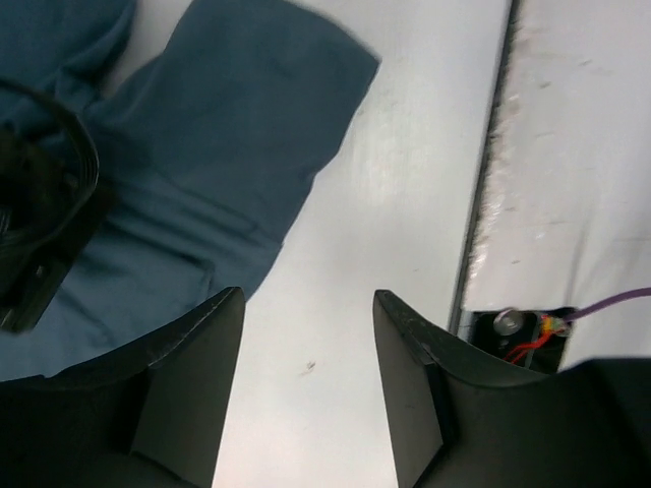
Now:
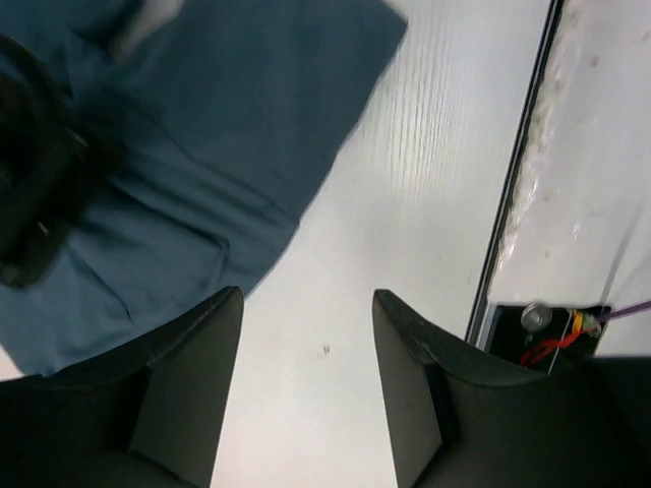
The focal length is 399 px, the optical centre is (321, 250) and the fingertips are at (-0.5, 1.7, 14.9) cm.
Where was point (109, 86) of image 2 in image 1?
[98, 122]
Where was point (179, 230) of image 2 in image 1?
[164, 255]
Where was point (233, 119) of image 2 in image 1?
[217, 147]
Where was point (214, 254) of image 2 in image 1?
[199, 276]
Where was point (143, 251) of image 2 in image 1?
[129, 278]
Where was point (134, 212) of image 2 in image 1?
[120, 241]
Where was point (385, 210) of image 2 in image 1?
[360, 228]
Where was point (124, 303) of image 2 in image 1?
[108, 331]
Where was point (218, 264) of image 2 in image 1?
[204, 286]
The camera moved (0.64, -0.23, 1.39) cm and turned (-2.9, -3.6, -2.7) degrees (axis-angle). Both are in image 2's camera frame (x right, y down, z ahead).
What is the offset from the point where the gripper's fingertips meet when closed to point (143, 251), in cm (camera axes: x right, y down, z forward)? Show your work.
Match in image 1: (129, 278)
Lens distortion: small, but the shift is too small to rely on once the turn is undone
Estimated depth ≈ 33.1 cm
Right of the camera = (x − centre x) × depth / focal length = (143 − 321) × 33.1 / 399 = -14.8 cm
Down from the camera = (y − centre y) × depth / focal length = (251 − 250) × 33.1 / 399 = 0.1 cm
Offset = (right, down, depth) − fingertips = (-14.8, 0.1, 33.1) − (-0.5, 1.7, 14.9) = (-14.3, -1.6, 18.2) cm
Between the fingers? no
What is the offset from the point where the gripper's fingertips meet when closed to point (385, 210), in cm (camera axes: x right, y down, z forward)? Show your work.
Match in image 1: (360, 228)
Lens distortion: small
Without the rotation = (360, 228) rotated by (2.9, 3.6, 2.7) degrees = (387, 210)
Shift in x = 387 − 385 = 2 px, too small to triangulate
Estimated depth ≈ 33.7 cm
Right of the camera = (x − centre x) × depth / focal length = (385 − 321) × 33.7 / 399 = 5.4 cm
Down from the camera = (y − centre y) × depth / focal length = (210 − 250) × 33.7 / 399 = -3.4 cm
Offset = (right, down, depth) − fingertips = (5.4, -3.4, 33.7) − (-0.5, 1.7, 14.9) = (5.9, -5.1, 18.8) cm
Between the fingers? no
